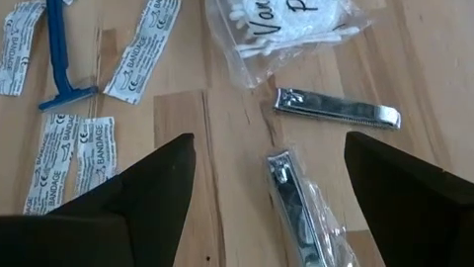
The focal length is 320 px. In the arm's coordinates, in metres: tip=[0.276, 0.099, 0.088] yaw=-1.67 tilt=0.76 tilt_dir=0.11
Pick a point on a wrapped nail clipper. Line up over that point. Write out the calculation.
Wrapped nail clipper: pixel (298, 207)
Going straight down, the gripper lands at: (292, 174)
Gap right in the image ≈ 0.003 m
Gap up in the image ≈ -0.018 m
Image right, in the arm's axes = (cos(yaw), sin(yaw)) = (cos(-1.67), sin(-1.67)) = (-0.099, -0.995)
Image up, in the arm's axes = (-sin(yaw), cos(yaw)) = (0.995, -0.099)
Move = gap right · image right + gap up · image up = 0.003 · (-0.099, -0.995) + (-0.018) · (0.995, -0.099) = (-0.018, -0.001) m
Target = tip + move = (0.276, 0.099) + (-0.018, -0.001) = (0.258, 0.098) m
Length of the move = √((-0.018)² + (-0.001)²) = 0.018 m
Lined up already (within 0.02 m)? 0.018 < 0.02, so yes
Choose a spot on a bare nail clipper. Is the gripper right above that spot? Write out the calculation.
Bare nail clipper: pixel (338, 110)
Going straight down, the gripper lands at: (292, 174)
Gap right in the image ≈ 0.030 m
Gap up in the image ≈ 0.040 m
Image right, in the arm's axes = (cos(yaw), sin(yaw)) = (cos(-1.67), sin(-1.67)) = (-0.099, -0.995)
Image up, in the arm's axes = (-sin(yaw), cos(yaw)) = (0.995, -0.099)
Move = gap right · image right + gap up · image up = 0.030 · (-0.099, -0.995) + 0.040 · (0.995, -0.099) = (0.037, -0.034) m
Target = tip + move = (0.276, 0.099) + (0.037, -0.034) = (0.313, 0.065) m
Length of the move = √(0.037² + (-0.034)²) = 0.050 m
Lined up (within 0.02 m)? 0.050 ≥ 0.02, so no
